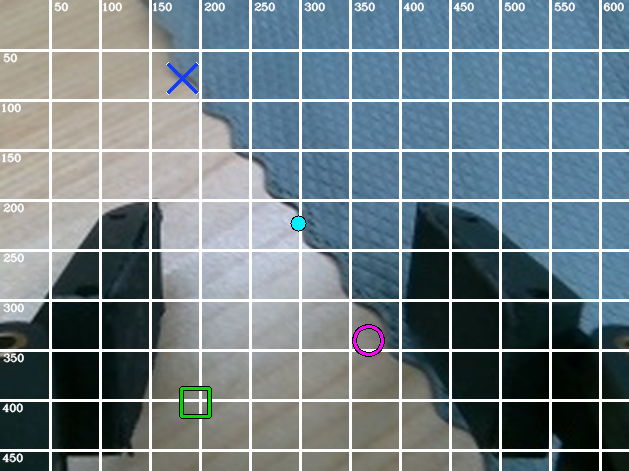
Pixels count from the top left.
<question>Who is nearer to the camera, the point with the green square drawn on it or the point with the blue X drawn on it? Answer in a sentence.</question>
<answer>Pretty sure it's the point with the green square drawn on it.</answer>
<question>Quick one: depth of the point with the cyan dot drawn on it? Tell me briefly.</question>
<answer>Depth: 0.120 metres.</answer>
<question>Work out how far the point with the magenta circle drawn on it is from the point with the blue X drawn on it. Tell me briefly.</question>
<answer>Straight line: 0.075 metres.</answer>
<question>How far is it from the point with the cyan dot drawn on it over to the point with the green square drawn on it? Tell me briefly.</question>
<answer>About 0.042 metres.</answer>
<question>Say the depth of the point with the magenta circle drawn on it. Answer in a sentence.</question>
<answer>The depth is 0.111 metres.</answer>
